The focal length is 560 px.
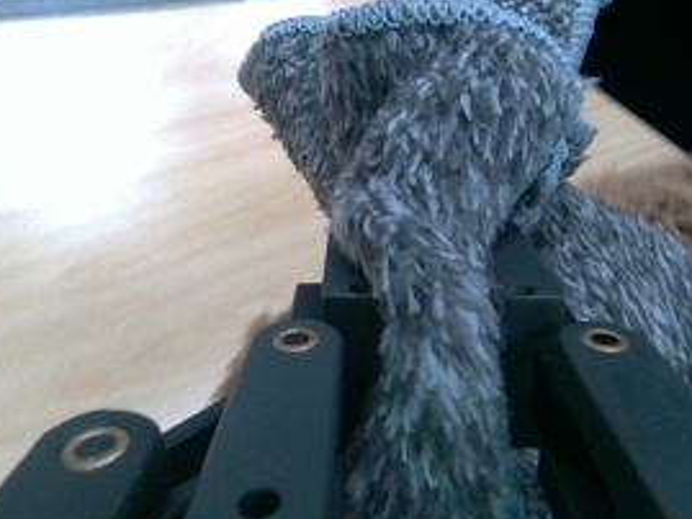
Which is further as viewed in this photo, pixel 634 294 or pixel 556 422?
pixel 634 294

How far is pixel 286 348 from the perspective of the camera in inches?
2.97

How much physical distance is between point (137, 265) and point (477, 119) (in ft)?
0.693

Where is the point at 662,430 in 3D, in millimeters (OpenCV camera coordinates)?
(33, 18, 56)

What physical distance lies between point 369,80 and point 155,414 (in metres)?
0.169

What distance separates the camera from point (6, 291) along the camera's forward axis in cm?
24.4

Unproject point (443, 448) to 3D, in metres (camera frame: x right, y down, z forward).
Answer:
(0.012, 0.024, 0.069)

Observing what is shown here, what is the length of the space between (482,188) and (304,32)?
2.58 inches

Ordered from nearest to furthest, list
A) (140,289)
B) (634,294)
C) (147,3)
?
(634,294)
(140,289)
(147,3)

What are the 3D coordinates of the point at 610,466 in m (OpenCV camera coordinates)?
(0.028, 0.022, 0.057)

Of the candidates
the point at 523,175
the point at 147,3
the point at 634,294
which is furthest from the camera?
the point at 147,3

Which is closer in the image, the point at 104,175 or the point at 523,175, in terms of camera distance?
the point at 523,175

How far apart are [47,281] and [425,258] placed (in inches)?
8.69

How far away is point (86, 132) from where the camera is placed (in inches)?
12.54

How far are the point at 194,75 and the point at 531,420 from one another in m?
0.354

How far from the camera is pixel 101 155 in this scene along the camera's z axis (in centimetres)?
30.9

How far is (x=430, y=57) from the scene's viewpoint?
0.103m

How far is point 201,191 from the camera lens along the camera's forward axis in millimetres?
308

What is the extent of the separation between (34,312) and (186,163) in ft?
0.386

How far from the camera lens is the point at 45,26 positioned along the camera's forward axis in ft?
1.228

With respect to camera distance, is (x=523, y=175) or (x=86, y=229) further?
(x=86, y=229)

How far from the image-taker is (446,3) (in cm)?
10.2

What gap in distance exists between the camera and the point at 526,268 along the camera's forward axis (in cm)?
9.0
